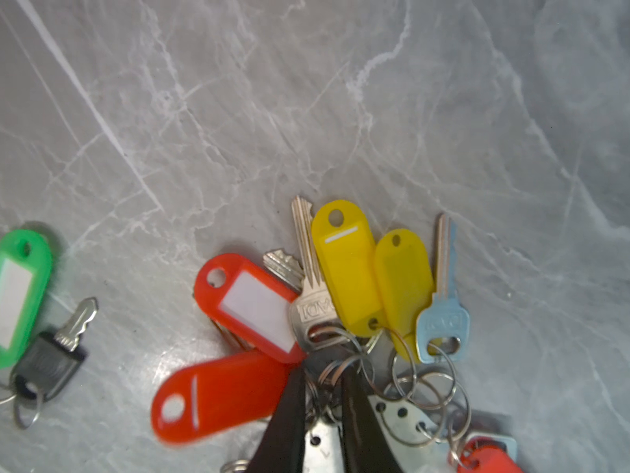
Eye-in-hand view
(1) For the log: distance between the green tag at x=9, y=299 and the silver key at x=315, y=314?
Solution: 0.11 m
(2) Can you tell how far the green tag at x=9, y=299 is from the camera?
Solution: 0.10 m
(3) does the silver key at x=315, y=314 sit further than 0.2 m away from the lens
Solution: no
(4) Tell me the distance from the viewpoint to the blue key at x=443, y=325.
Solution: 0.10 m
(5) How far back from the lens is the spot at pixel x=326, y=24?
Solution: 0.09 m
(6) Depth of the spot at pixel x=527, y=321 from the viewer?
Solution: 0.11 m
